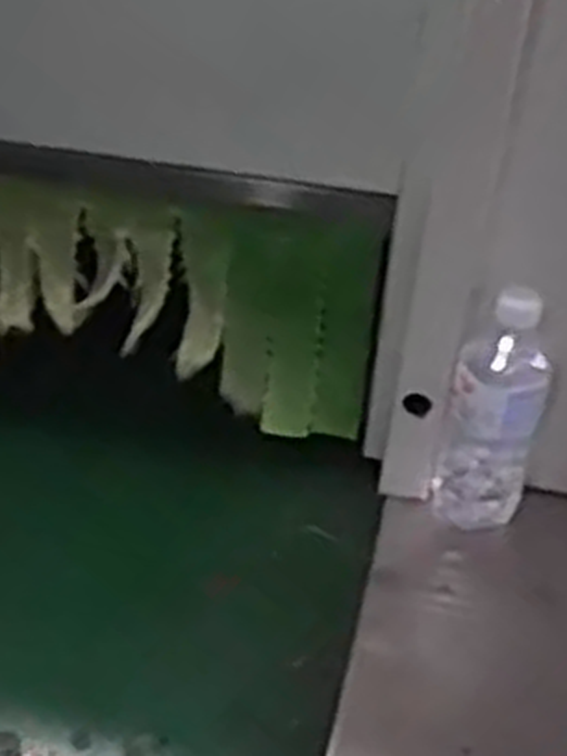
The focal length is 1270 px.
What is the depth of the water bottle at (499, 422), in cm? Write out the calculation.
Opposite edges: (525, 286), (461, 528)
Physical size ≈ 19.1 cm
Size in pixels = √((525 - 461)² + (528 - 286)²) = 250 px
Distance from the camera = focal length · physical size / size in pixels = 1270 · 19.1 / 250 = 97.0 cm
